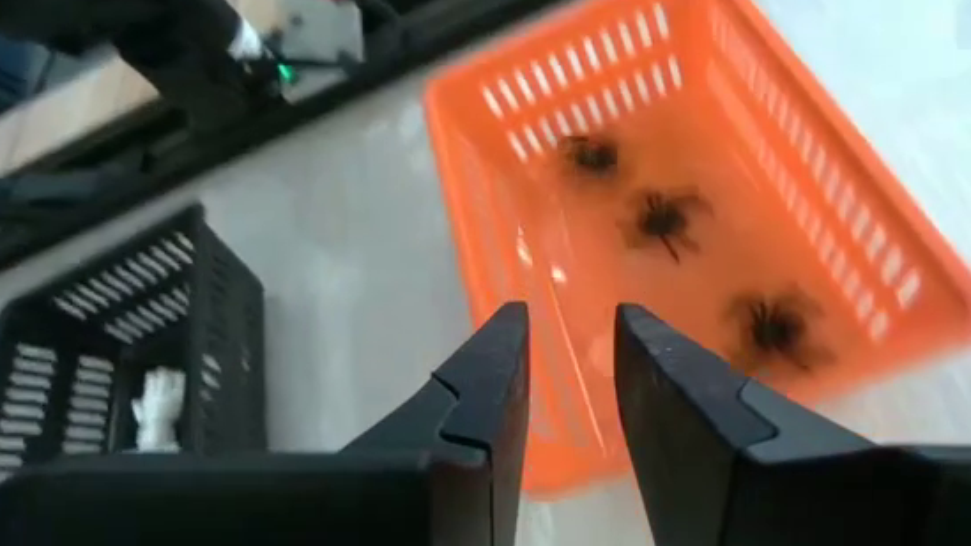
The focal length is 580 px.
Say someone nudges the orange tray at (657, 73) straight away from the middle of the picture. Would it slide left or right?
Right.
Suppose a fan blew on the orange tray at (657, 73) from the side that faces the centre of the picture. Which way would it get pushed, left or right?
Right.
